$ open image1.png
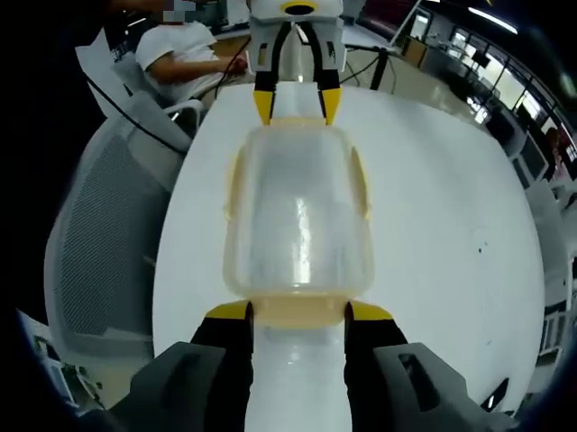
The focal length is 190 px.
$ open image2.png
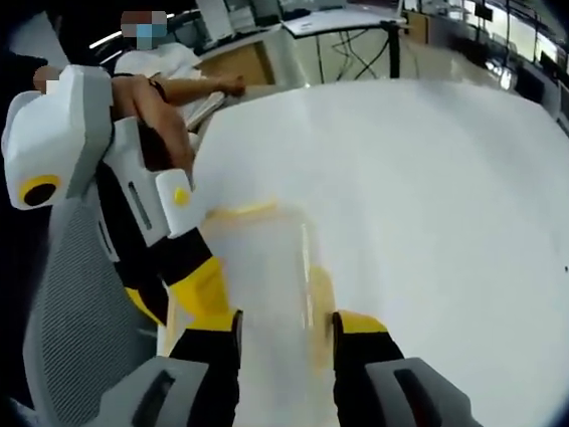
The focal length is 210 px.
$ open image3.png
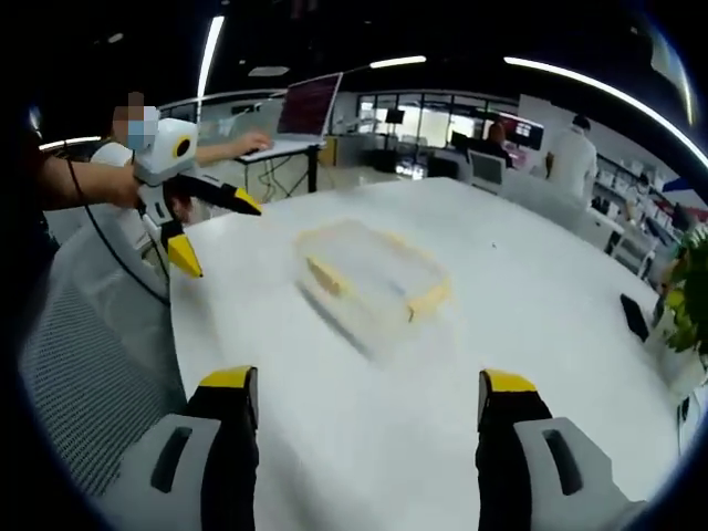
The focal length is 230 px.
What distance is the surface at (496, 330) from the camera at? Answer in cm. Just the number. 26.3
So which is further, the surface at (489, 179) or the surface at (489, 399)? surface at (489, 179)
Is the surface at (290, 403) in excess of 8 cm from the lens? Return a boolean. true
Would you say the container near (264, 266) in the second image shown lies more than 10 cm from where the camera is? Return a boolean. true
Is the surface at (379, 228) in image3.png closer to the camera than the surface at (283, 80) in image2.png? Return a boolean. true
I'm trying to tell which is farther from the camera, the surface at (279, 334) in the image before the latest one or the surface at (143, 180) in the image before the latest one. surface at (279, 334) in the image before the latest one
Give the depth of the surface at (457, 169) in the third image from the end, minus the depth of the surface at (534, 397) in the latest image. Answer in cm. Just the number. 26.6
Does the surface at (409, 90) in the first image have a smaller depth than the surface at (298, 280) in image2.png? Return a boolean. false
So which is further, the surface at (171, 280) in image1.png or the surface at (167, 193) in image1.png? surface at (167, 193) in image1.png
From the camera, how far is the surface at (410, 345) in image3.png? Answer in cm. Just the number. 24.4
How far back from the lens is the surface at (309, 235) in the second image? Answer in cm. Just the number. 22.2
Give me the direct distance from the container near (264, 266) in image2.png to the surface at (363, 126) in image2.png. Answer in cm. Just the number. 25.4
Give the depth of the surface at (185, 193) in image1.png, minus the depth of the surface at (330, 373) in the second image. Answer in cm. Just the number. 13.7
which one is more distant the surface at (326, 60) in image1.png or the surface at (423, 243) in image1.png surface at (423, 243) in image1.png
